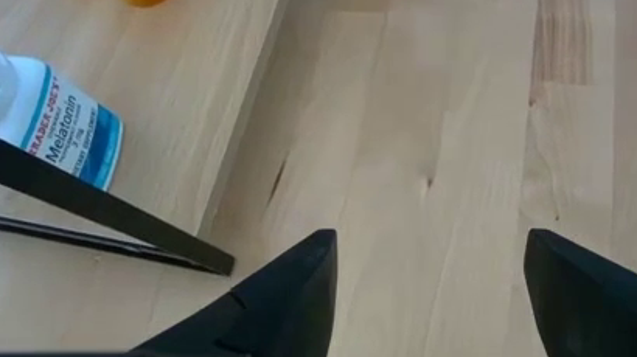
In the pointing direction, the distance still to close between the jaws and the white bottle @ 0,90 is 9.6 centimeters.
In the photo, the white bottle @ 0,90 is found to the left of the gripper.
In the eye-in-hand camera, the up/down gap between the gripper's aim and the white bottle @ 0,90 is 1.9 centimeters up.
